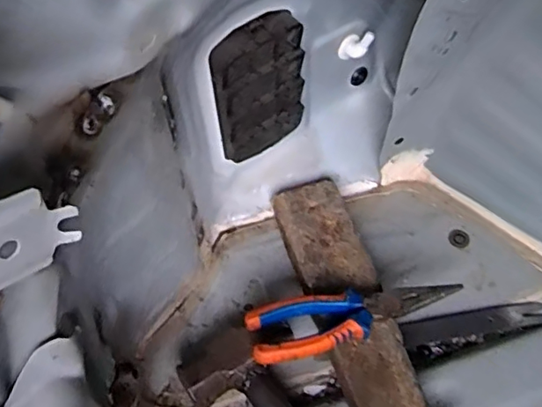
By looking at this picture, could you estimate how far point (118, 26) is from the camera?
240 mm

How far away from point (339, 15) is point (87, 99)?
1.149 ft

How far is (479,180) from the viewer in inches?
23.20

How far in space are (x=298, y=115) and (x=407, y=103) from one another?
0.369 ft

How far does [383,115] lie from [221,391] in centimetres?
38.0

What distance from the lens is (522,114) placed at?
1.654ft

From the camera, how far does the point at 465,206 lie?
2.047ft

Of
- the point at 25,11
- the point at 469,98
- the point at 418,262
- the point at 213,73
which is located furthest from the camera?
the point at 418,262

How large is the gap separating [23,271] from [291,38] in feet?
1.114

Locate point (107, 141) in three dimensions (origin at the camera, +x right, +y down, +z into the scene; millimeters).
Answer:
(-94, -36, 317)

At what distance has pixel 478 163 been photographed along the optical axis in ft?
1.892

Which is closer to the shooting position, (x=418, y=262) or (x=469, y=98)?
(x=469, y=98)

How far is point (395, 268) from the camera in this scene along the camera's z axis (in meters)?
0.588

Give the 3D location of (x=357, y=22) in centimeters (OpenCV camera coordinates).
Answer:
(9.4, -19.7, 59.8)

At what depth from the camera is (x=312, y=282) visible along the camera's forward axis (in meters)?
0.537

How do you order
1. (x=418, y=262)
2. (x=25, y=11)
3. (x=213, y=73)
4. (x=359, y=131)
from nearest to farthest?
(x=25, y=11) → (x=213, y=73) → (x=418, y=262) → (x=359, y=131)

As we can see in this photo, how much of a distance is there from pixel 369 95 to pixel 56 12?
1.639ft

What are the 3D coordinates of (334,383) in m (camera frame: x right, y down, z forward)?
(0.061, 0.173, 0.527)

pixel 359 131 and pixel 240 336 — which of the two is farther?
pixel 359 131

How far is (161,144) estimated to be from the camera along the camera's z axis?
0.397 meters

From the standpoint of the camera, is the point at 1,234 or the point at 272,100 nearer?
the point at 1,234

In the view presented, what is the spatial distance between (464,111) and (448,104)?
0.057 ft

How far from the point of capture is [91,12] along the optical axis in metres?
0.228
